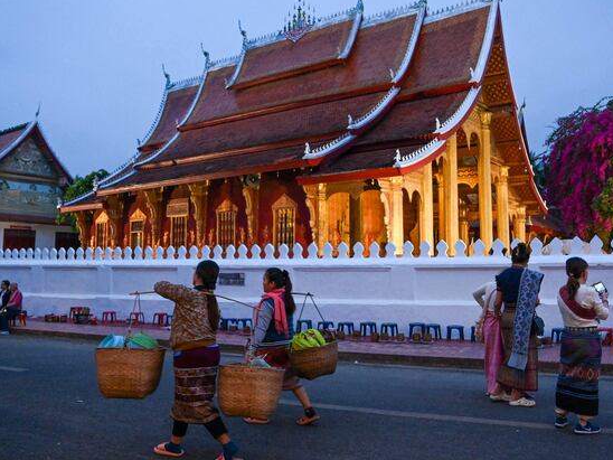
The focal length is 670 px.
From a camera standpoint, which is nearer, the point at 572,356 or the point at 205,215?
the point at 572,356

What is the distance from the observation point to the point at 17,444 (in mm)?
4583

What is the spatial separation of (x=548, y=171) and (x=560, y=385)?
74.1 feet

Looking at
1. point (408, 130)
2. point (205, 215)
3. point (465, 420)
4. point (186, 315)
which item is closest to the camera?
point (186, 315)

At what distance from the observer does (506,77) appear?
16599 mm

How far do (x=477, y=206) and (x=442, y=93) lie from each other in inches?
270

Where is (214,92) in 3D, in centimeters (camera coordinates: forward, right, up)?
(2146, -296, 442)

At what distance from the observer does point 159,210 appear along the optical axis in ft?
63.6

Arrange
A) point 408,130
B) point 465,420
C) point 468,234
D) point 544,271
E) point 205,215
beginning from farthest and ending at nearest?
point 468,234 > point 205,215 > point 408,130 > point 544,271 > point 465,420

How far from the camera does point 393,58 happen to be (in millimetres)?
16761

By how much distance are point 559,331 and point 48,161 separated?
26.8 meters

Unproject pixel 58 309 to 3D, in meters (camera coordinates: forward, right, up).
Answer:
(15.87, -5.75, -1.84)

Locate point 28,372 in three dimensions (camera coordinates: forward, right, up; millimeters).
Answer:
(7905, -3195, -1632)

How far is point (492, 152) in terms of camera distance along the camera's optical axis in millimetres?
18547

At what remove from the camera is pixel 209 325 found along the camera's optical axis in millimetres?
4159

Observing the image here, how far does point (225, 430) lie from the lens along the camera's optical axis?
4042 millimetres

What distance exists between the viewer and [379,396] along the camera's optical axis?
6216 mm

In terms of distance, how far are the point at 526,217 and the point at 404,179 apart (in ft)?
31.1

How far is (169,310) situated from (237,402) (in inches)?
388

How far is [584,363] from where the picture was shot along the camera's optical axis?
4.67m

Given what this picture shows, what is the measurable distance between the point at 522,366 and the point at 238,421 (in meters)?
2.36

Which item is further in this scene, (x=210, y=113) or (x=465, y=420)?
(x=210, y=113)
